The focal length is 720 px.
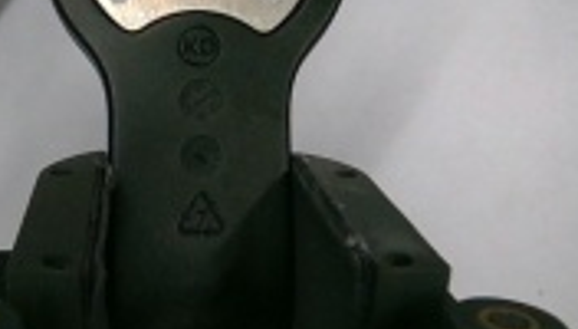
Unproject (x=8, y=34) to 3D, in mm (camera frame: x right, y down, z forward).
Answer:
(-65, -31, 160)

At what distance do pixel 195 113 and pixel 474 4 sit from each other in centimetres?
11.0

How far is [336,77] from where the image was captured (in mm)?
175

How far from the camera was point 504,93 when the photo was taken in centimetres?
18.3

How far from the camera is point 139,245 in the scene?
0.309 ft

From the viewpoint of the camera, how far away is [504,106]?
0.182 m

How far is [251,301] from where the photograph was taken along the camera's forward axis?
0.097 m

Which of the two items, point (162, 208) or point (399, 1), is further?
point (399, 1)

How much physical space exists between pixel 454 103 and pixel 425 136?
0.011 m

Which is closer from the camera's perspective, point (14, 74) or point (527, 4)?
point (14, 74)

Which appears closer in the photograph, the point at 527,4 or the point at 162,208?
the point at 162,208

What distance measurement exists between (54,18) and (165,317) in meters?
0.096

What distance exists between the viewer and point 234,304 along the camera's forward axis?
3.79 inches

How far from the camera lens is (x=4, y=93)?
15.7 centimetres

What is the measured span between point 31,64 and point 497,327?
0.400ft

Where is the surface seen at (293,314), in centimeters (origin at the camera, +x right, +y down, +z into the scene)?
(0.0, 2.1, 9.9)

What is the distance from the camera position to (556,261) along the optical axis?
0.178m

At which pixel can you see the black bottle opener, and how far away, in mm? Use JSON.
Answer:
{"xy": [201, 133], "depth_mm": 96}
